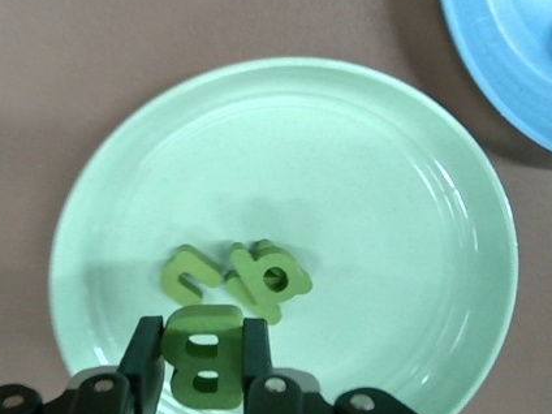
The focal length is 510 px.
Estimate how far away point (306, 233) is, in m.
0.230
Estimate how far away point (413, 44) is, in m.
0.217
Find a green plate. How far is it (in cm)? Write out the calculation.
Pixel: (326, 159)
Opposite edges: (69, 198), (516, 261)
Apparent size = √((516 − 69)² + (261 − 198)²) = 451 px
Actual size ≈ 18.6 cm
Depth = focal length × actual size ÷ apparent size = 510 × 18.6 ÷ 451 = 21.0 cm
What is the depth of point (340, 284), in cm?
23.7
